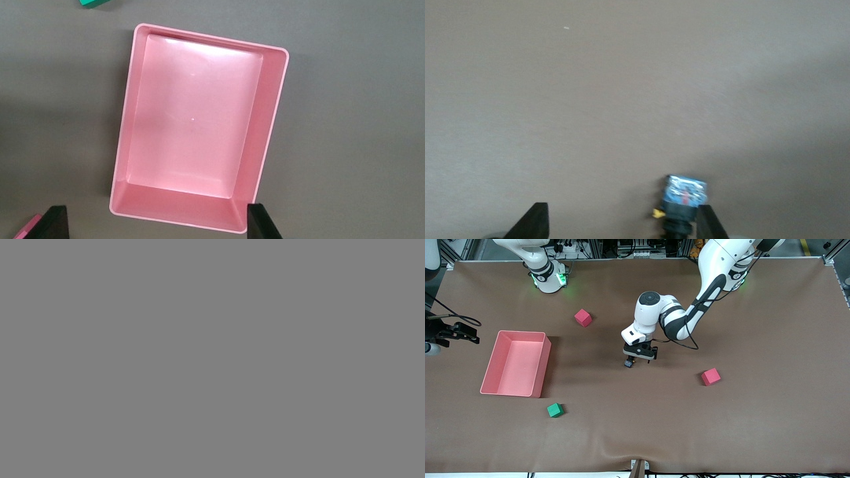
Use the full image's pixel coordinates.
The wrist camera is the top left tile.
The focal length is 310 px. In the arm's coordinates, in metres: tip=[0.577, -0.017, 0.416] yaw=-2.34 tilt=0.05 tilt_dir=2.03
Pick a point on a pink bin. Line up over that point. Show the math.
Pink bin: pixel (195, 120)
Where the gripper would land: (173, 92)
Gap right in the picture ~ 0.042 m
Gap up in the picture ~ -0.056 m
Picture right, in the arm's axes = (cos(yaw), sin(yaw)) = (cos(-2.34), sin(-2.34)) = (-0.696, -0.718)
Picture up, in the arm's axes = (-sin(yaw), cos(yaw)) = (0.718, -0.696)
Move = gap right * picture right + gap up * picture up = 0.042 * (-0.696, -0.718) + (-0.056) * (0.718, -0.696) = (-0.069, 0.009) m
Target = tip + move = (0.577, -0.017) + (-0.069, 0.009) = (0.508, -0.008) m
Distance to move = sqrt((-0.069)**2 + 0.009**2) = 0.070 m
Already lined up (within 0.02 m)? 0.070 >= 0.02, so no
